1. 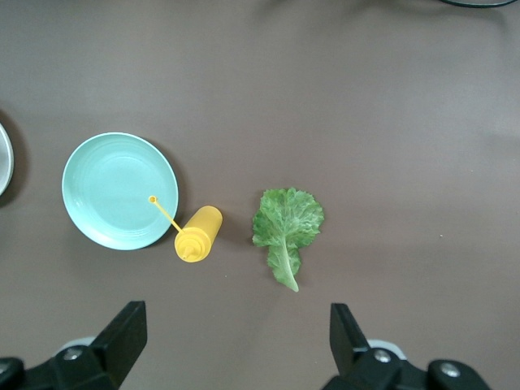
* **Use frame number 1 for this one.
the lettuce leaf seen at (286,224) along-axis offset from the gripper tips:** 357 millimetres
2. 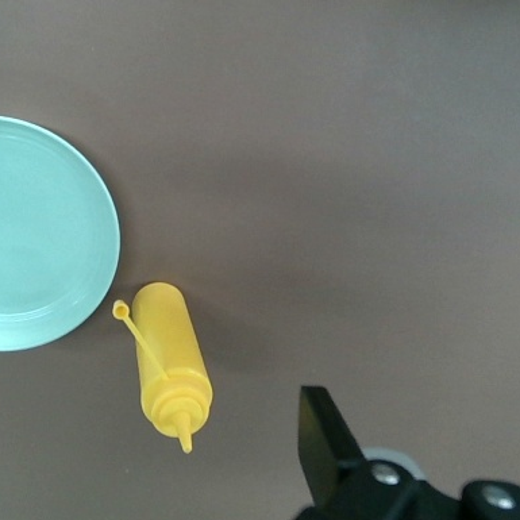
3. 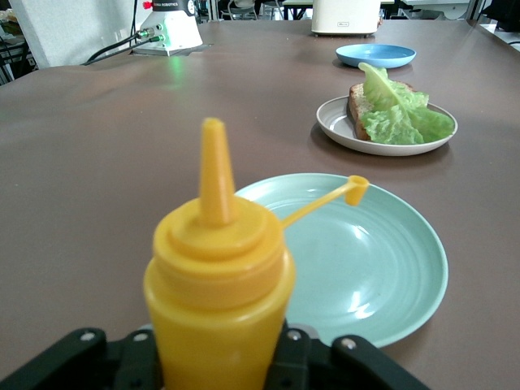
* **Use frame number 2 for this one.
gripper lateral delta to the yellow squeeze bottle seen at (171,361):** Right by 3 millimetres
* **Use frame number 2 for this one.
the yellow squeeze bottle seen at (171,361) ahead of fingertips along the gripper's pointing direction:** 179 millimetres
